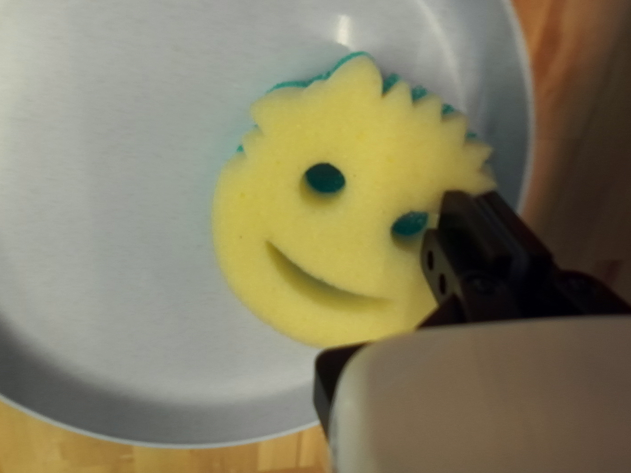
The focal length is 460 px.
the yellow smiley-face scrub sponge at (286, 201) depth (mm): 155
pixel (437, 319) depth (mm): 110
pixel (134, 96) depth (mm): 168
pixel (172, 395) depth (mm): 234
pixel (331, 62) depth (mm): 178
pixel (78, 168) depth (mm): 175
